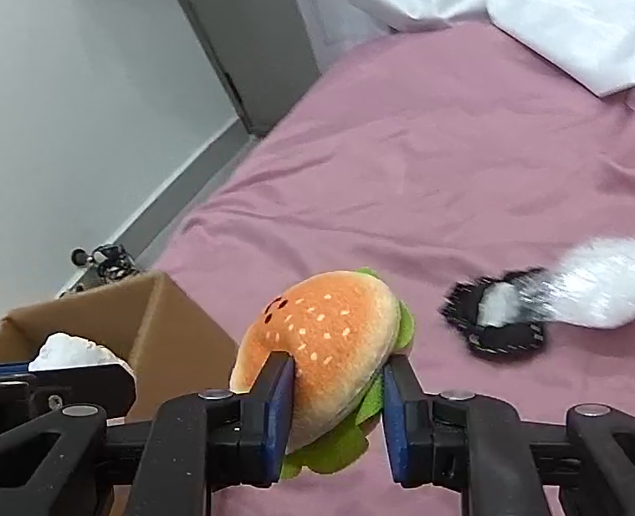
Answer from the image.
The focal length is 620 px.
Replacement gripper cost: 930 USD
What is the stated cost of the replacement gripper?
930 USD
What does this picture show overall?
A black gripper with blue pads holds a plush burger above a pink sheet, with an open cardboard box to the left and a black and white item to the right.
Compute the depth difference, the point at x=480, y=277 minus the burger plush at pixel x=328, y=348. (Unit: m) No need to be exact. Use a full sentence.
The difference in camera distance, the point at x=480, y=277 minus the burger plush at pixel x=328, y=348, is 0.22 m.
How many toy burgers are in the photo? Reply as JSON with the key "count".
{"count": 1}
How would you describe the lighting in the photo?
Fairly even indoor lighting
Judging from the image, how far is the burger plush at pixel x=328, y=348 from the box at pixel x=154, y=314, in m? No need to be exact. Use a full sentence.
The estimated distance from the box at pixel x=154, y=314 to the burger plush at pixel x=328, y=348 is 0.21 m.
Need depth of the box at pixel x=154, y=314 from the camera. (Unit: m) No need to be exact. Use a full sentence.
The distance from the camera to the box at pixel x=154, y=314 is 0.33 m.
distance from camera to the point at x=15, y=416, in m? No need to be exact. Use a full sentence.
From the lens, the point at x=15, y=416 is about 0.14 m away.
